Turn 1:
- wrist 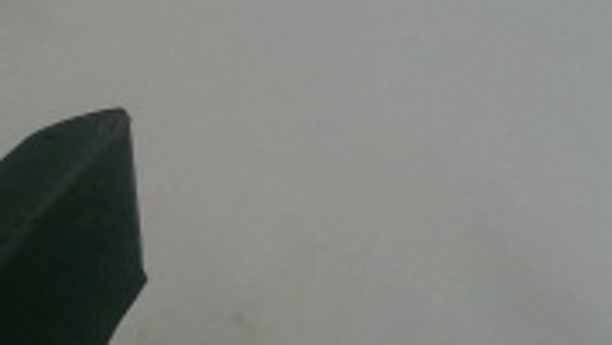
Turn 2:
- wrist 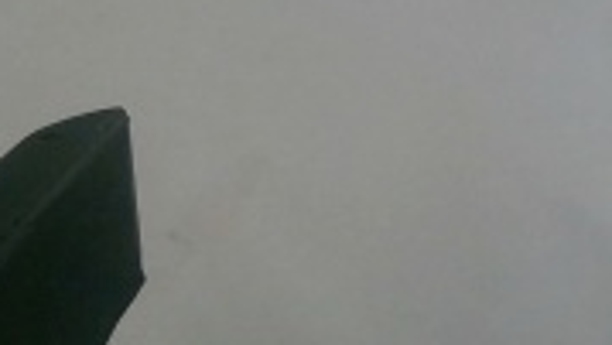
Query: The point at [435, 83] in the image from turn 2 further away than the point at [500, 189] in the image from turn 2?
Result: yes
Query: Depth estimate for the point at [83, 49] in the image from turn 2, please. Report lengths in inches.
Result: approx. 9.2 in
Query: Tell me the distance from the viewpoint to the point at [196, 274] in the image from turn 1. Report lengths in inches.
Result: approx. 7.8 in
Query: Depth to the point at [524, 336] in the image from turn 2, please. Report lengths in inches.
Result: approx. 6.1 in
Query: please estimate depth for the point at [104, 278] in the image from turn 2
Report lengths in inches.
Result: approx. 3.4 in
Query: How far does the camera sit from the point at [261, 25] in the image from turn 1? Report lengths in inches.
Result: approx. 11.0 in
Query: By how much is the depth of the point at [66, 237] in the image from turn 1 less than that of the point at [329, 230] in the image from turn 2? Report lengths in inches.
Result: 3.9 in
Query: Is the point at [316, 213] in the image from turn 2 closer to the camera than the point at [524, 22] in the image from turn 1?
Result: yes
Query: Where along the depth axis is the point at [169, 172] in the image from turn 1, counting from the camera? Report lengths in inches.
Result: approx. 8.8 in
